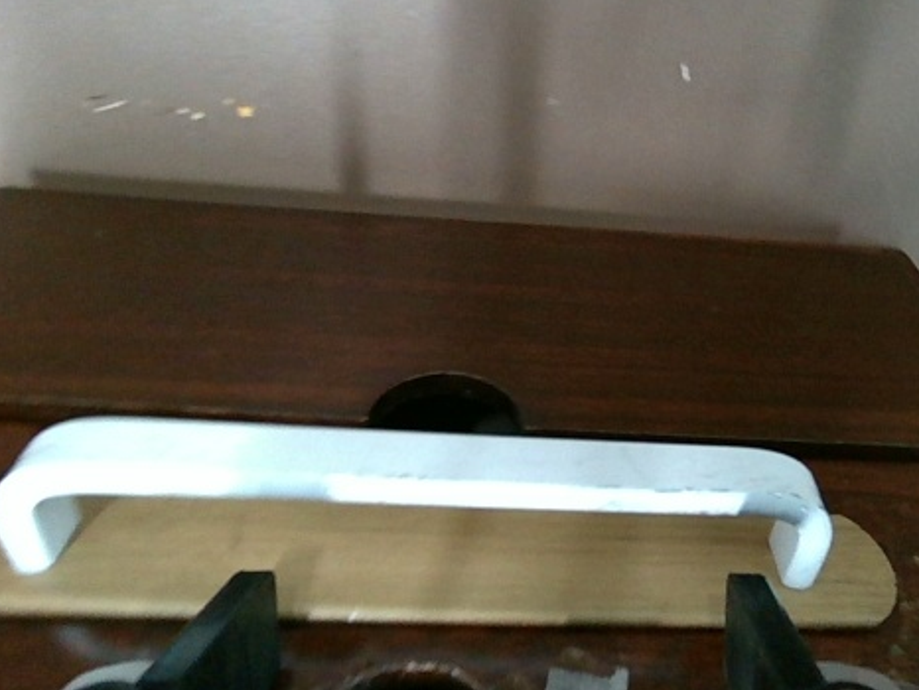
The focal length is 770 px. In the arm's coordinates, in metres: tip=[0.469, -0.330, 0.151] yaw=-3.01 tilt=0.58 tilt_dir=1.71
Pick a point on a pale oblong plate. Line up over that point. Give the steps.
Pale oblong plate: at (409, 568)
Going straight down, the gripper lands at: (502, 593)
Gap right in the picture ≈ -0.019 m
Gap up in the picture ≈ 0.006 m
Picture right, in the arm's axes = (cos(yaw), sin(yaw)) = (cos(-3.01), sin(-3.01)) = (-0.991, -0.131)
Picture up, in the arm's axes = (-sin(yaw), cos(yaw)) = (0.131, -0.991)
Move = gap right × picture right + gap up × picture up = -0.019 × (-0.991, -0.131) + 0.006 × (0.131, -0.991) = (0.020, -0.003) m
Goal = tip + move = (0.469, -0.330) + (0.020, -0.003) = (0.489, -0.333) m
Length of the move = √(0.020² + (-0.003)²) = 0.02022 m
Lined up already (within 0.02 m)? 0.02022 ≥ 0.02, so no
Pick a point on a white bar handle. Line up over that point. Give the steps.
White bar handle: at (409, 472)
Going straight down, the gripper lands at: (502, 593)
Gap right in the picture ≈ -0.015 m
Gap up in the picture ≈ 0.036 m
Picture right, in the arm's axes = (cos(yaw), sin(yaw)) = (cos(-3.01), sin(-3.01)) = (-0.991, -0.131)
Picture up, in the arm's axes = (-sin(yaw), cos(yaw)) = (0.131, -0.991)
Move = gap right × picture right + gap up × picture up = -0.015 × (-0.991, -0.131) + 0.036 × (0.131, -0.991) = (0.020, -0.034) m
Goal = tip + move = (0.469, -0.330) + (0.020, -0.034) = (0.489, -0.364) m
Length of the move = √(0.020² + (-0.034)²) = 0.039 m
Lined up already (within 0.02 m)? 0.039 ≥ 0.02, so no
